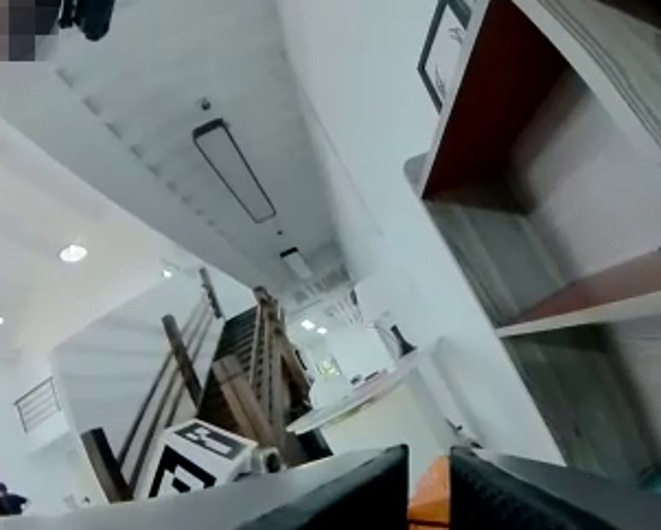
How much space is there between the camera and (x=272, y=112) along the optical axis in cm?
234.0

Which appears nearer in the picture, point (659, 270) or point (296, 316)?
point (659, 270)

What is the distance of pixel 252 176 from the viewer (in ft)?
7.78

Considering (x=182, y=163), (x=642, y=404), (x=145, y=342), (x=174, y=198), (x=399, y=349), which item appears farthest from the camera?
(x=145, y=342)

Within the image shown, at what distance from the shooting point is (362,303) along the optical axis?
1.48m

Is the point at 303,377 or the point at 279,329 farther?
the point at 279,329

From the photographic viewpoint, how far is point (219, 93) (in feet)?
6.62

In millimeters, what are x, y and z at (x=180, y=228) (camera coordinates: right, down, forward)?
(-1300, -316, 2913)

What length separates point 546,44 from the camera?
20.9 cm

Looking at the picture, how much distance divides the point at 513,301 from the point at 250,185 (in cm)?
231.1

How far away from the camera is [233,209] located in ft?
10.65

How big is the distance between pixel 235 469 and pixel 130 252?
4.71 metres

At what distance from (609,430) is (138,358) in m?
4.63

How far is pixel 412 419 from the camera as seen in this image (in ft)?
2.85

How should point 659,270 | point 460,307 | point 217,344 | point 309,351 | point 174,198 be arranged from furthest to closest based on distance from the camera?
point 217,344 → point 309,351 → point 174,198 → point 460,307 → point 659,270

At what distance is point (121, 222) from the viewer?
12.547 ft

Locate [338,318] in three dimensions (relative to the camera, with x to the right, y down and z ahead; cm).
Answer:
(10.0, 80.9, 504.4)

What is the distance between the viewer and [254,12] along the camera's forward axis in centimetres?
159.2

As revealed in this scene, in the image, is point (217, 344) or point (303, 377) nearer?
point (303, 377)

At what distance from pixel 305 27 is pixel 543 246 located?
1277 millimetres

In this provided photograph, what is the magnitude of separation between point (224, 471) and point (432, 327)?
4.124 feet

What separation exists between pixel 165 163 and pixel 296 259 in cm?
236.7

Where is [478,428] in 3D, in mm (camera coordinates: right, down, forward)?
(675, 788, 1356)
